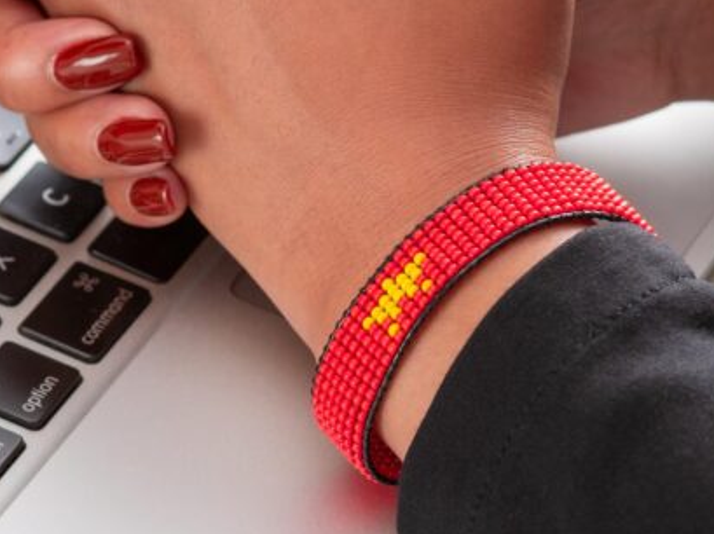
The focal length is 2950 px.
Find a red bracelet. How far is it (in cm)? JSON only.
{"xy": [428, 283], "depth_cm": 49.5}
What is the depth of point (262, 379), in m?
0.52
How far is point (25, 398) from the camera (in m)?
0.51
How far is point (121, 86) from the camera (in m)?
0.54
